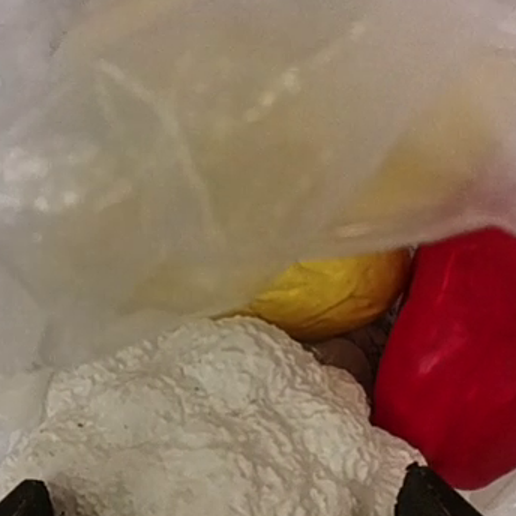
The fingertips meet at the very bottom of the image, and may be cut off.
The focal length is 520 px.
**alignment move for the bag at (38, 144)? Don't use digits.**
left seven centimetres, then up four centimetres

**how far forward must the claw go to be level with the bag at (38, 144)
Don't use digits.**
fourteen centimetres

